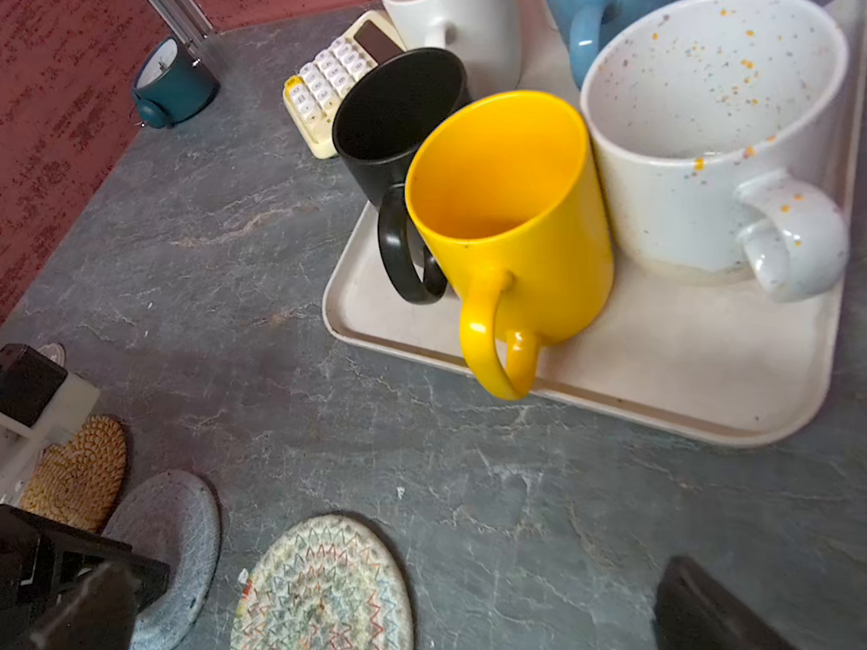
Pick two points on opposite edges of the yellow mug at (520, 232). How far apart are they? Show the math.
Real size: about 11.5 cm
Opposite edges: (472, 105), (562, 340)
Apparent size = sqrt((562 - 472)^2 + (340 - 105)^2) = 252 px
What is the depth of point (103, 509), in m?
0.37
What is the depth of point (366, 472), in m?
0.30
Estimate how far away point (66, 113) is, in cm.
67.5
